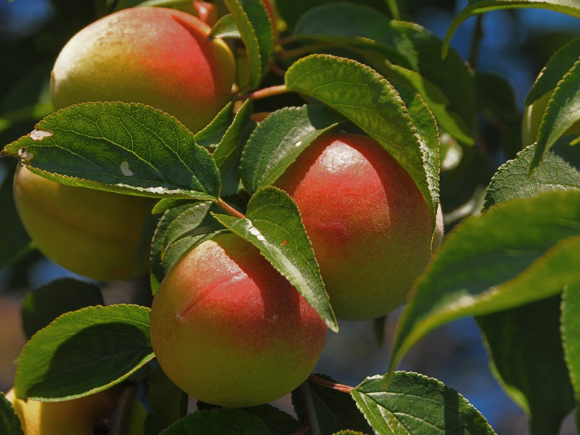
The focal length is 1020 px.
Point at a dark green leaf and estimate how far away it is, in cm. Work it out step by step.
Location: (367, 111)
Endpoints: (309, 56), (438, 192)
Apparent size = √((438 − 309)² + (192 − 56)²) = 187 px
Physical size ≈ 4.8 cm
Depth = focal length × physical size / apparent size = 1020 × 4.8 / 187 = 26.2 cm
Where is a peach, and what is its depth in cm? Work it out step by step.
Location: (362, 223)
Endpoints: (328, 135), (392, 309)
Apparent size = √((392 − 328)² + (309 − 135)²) = 185 px
Physical size ≈ 4.8 cm
Depth = focal length × physical size / apparent size = 1020 × 4.8 / 185 = 26.5 cm
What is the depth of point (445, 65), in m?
0.317
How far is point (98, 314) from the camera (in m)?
0.274
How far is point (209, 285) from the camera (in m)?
0.244
